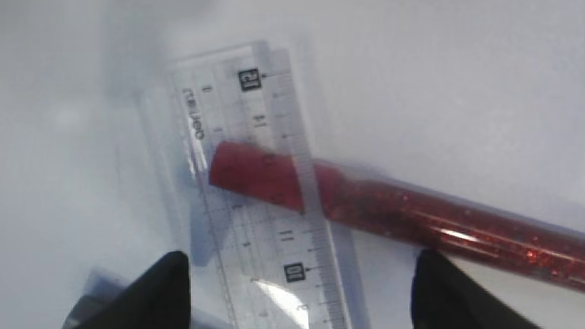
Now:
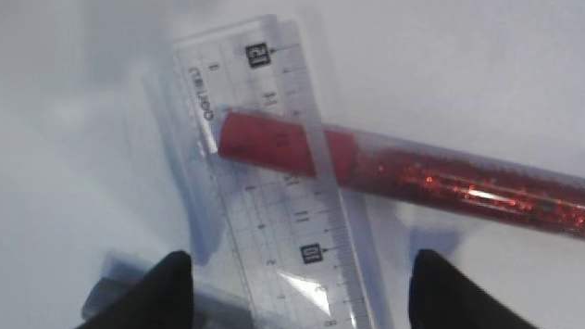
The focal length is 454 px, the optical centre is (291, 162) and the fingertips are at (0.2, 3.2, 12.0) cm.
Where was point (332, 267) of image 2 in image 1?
[314, 286]
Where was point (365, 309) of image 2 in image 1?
[345, 328]
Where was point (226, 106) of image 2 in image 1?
[217, 126]
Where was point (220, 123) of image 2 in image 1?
[212, 148]
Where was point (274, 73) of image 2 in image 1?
[264, 98]
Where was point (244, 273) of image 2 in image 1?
[228, 290]
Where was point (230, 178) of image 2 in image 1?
[217, 196]
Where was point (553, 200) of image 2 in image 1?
[522, 243]
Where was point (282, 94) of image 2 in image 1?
[272, 118]
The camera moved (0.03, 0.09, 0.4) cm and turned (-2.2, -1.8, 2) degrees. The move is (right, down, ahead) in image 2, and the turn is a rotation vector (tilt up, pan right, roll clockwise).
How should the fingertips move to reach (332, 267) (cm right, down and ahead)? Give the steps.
Same point in image 1: (314, 286)
Lens distortion: small
Corrected for the turn = (314, 286) rotated by (2.2, 1.8, -2) degrees = (332, 267)
Shift in x = 332 − 332 = 0 px, too small to triangulate
Depth ≈ 11.9 cm
Right of the camera = (x − centre x) × depth ÷ focal length = (332 − 291) × 11.9 ÷ 454 = 1.1 cm
Down from the camera = (y − centre y) × depth ÷ focal length = (267 − 162) × 11.9 ÷ 454 = 2.8 cm
From the fingertips = (right, down, depth) − fingertips = (1.1, 2.8, 11.9) − (0.2, 3.2, 12.0) = (0.9, -0.4, -0.1) cm
Between the fingers? yes
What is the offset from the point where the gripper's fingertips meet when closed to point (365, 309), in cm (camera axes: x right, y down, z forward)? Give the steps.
Same point in image 1: (345, 328)
Lens distortion: small
Corrected for the turn = (345, 328) rotated by (2.2, 1.8, -2) degrees = (364, 307)
Shift in y = 307 − 309 = -2 px, too small to triangulate
Depth ≈ 12.4 cm
Right of the camera = (x − centre x) × depth ÷ focal length = (365 − 291) × 12.4 ÷ 454 = 2.0 cm
Down from the camera = (y − centre y) × depth ÷ focal length = (309 − 162) × 12.4 ÷ 454 = 4.0 cm
From the fingertips = (right, down, depth) − fingertips = (2.0, 4.0, 12.4) − (0.2, 3.2, 12.0) = (1.8, 0.8, 0.4) cm
Between the fingers? yes
